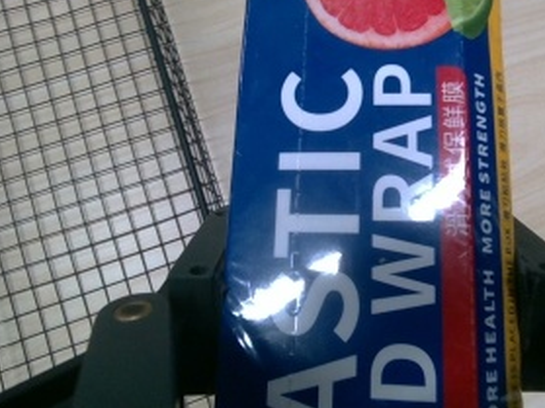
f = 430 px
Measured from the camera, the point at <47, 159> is 27 cm away.
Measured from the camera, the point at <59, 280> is 26 cm away.
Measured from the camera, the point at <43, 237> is 26 cm away.
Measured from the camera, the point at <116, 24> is 27 cm away.
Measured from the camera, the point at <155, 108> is 27 cm away.
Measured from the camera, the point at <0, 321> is 26 cm away.
